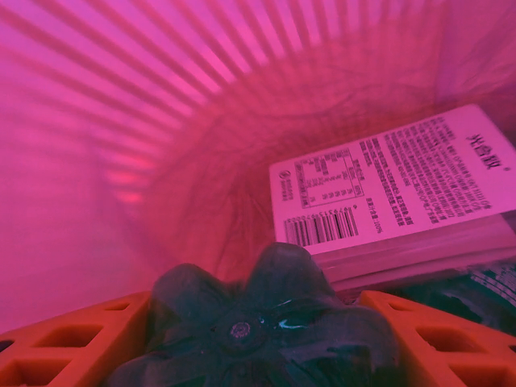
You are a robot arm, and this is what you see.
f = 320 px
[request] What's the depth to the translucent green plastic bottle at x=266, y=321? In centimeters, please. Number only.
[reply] 6.9
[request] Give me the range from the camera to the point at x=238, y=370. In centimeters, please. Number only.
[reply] 6.1
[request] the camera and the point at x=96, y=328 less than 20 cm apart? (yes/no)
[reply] yes
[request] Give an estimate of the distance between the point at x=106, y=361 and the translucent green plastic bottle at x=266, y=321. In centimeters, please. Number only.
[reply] 3.3
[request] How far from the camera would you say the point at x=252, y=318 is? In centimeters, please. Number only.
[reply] 7.0
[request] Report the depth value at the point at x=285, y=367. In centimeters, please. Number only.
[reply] 6.1
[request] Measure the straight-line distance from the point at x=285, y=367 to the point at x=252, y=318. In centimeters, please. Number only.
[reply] 1.3
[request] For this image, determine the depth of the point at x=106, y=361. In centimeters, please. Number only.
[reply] 6.2
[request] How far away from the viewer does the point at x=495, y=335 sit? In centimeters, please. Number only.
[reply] 6.6
